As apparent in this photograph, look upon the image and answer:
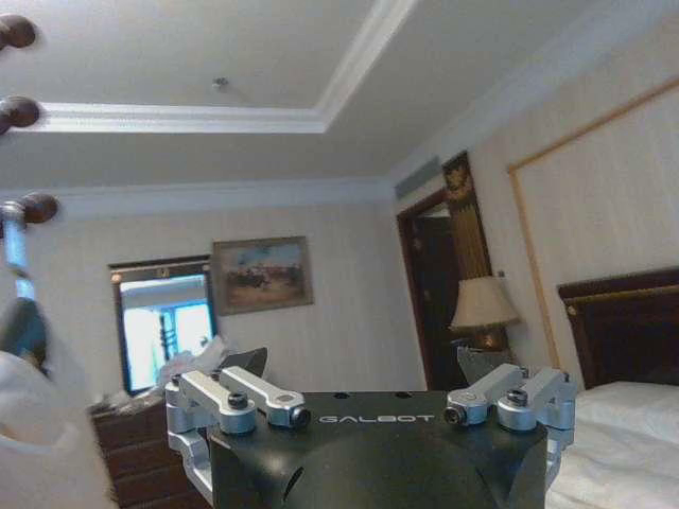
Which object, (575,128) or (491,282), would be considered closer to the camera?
(575,128)

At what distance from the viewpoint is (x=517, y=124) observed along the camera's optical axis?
262.3 centimetres

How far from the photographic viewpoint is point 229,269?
11.481ft

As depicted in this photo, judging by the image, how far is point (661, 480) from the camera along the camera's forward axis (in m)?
1.10

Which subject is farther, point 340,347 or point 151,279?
point 340,347

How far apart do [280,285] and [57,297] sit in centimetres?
165.8

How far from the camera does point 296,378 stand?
3.54 meters

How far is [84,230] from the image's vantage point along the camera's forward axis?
124.63 inches

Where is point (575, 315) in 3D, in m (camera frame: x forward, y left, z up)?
(2.290, -1.289, -0.304)

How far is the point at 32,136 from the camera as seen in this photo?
7.734 feet

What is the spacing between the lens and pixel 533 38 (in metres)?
2.25

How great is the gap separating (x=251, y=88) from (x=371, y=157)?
1397 millimetres

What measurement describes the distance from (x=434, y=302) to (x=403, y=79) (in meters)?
2.15

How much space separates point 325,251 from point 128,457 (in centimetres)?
216.0

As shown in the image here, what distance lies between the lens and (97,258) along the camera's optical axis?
3160mm

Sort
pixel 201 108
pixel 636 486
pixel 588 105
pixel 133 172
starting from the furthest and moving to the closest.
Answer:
pixel 133 172, pixel 201 108, pixel 588 105, pixel 636 486

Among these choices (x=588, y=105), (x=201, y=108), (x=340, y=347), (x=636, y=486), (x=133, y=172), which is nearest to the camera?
(x=636, y=486)

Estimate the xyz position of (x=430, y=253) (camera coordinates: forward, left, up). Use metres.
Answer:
(3.945, -0.835, 0.060)

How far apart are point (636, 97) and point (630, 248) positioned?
0.72 m

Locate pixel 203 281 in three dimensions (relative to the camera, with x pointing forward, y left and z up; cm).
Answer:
(337.3, 111.7, -17.1)

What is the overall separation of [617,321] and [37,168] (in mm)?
3599

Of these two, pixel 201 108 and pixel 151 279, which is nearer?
pixel 201 108

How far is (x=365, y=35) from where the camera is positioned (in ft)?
6.98
